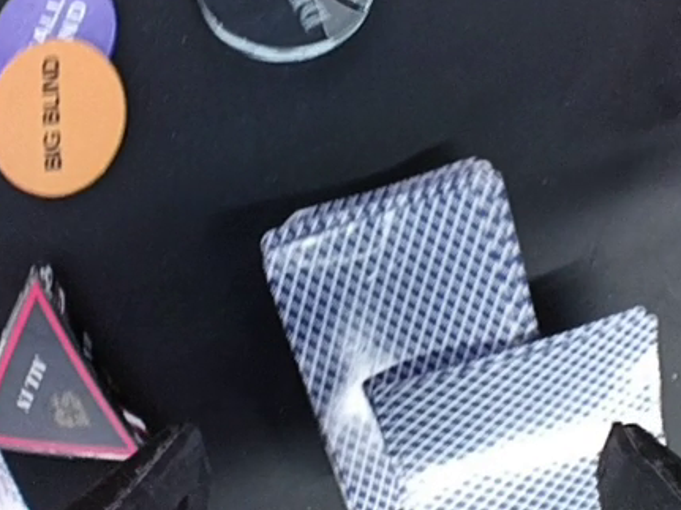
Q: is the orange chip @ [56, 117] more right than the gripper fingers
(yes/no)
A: No
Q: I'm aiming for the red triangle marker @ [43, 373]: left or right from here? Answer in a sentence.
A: With respect to the fingers, the red triangle marker @ [43, 373] is located on the left.
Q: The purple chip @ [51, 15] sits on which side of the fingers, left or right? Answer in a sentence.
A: Relative to the end effector, the purple chip @ [51, 15] falls on the left.
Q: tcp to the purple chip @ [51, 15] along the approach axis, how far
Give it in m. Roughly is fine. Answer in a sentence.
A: The remaining forward travel before the fingers are even with the purple chip @ [51, 15] is 0.09 metres.
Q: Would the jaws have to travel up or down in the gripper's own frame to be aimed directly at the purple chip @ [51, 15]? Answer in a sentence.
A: In the gripper's frame, pointing straight at the purple chip @ [51, 15] requires the gripper to move up.
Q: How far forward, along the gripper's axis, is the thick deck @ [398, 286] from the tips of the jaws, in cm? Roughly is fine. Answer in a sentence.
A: The gripper's remaining advance to be level with the thick deck @ [398, 286] is 5 centimetres.
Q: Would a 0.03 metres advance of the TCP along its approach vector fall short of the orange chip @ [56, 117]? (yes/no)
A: Yes
